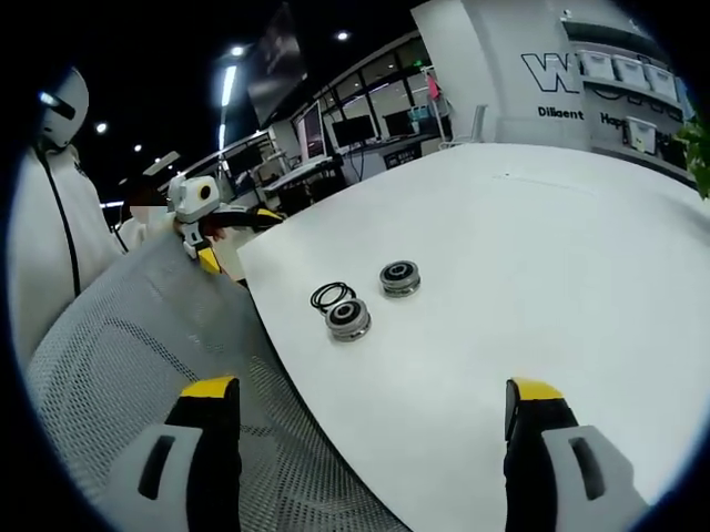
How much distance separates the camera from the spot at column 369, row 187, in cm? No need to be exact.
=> 68
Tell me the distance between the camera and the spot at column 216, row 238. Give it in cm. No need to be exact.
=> 35
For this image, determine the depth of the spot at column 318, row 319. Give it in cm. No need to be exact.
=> 25
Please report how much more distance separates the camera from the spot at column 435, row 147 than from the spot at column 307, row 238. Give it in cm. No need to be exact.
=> 181
